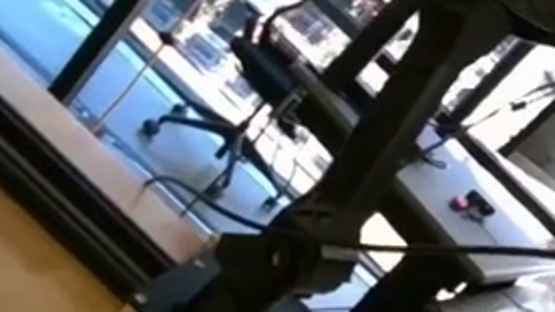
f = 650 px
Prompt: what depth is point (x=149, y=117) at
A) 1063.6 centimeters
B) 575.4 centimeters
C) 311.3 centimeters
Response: C) 311.3 centimeters

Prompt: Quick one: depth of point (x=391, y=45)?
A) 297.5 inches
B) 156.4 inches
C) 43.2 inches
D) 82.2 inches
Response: C) 43.2 inches

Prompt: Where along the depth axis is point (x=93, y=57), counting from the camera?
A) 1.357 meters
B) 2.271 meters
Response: B) 2.271 meters

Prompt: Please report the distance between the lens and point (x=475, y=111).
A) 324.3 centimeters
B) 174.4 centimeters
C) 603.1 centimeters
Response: A) 324.3 centimeters

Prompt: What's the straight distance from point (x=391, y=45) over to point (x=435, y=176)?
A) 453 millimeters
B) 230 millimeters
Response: B) 230 millimeters

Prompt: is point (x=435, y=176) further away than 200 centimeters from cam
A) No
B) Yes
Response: A) No

